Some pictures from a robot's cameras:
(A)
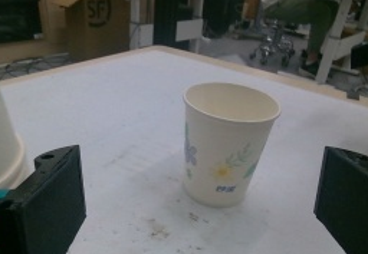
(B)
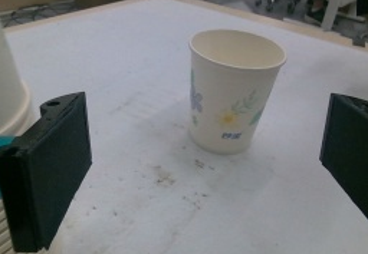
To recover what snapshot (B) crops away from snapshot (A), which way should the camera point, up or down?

up

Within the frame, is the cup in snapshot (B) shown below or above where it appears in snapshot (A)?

above

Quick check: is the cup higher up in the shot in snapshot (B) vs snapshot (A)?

yes

